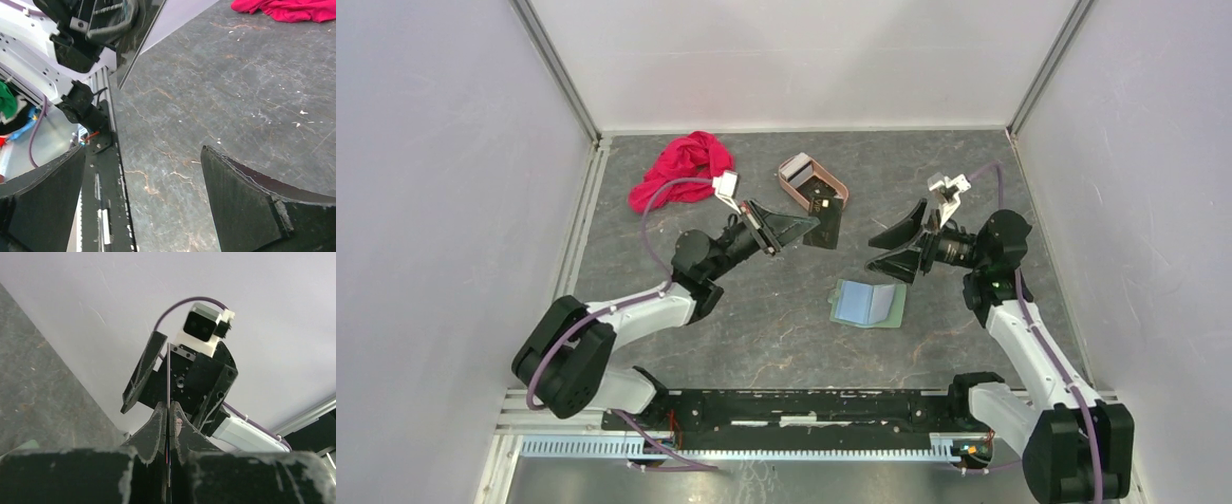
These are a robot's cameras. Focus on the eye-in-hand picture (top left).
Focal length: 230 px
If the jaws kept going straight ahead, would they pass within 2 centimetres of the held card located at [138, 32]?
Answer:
No.
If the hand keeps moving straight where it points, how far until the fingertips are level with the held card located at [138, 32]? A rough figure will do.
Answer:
9 centimetres more.
